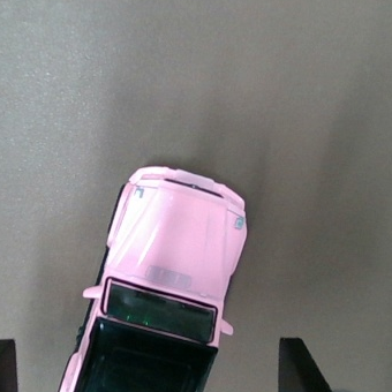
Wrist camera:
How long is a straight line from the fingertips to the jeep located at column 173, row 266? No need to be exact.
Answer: ~3 cm
